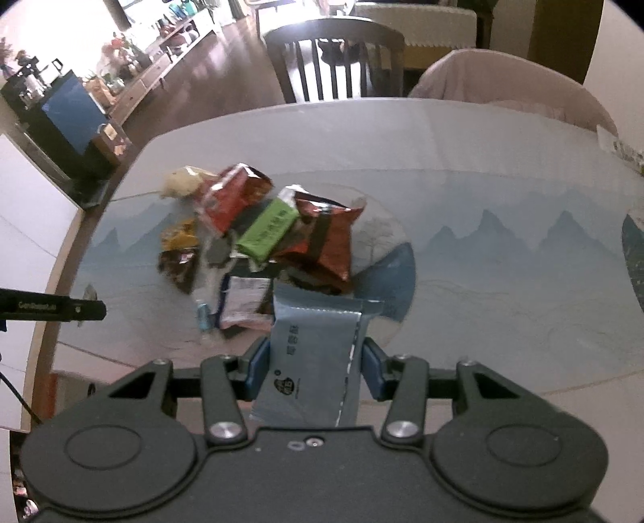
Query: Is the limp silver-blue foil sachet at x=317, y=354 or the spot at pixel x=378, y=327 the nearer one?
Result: the limp silver-blue foil sachet at x=317, y=354
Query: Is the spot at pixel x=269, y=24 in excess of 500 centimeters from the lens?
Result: no
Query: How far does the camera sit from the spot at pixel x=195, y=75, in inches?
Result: 96.0 inches
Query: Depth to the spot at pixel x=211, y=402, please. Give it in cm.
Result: 6.7 centimeters
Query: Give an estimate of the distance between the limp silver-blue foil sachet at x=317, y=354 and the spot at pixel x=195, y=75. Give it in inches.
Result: 132.7 inches
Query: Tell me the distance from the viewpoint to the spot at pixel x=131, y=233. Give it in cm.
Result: 43.2 centimeters
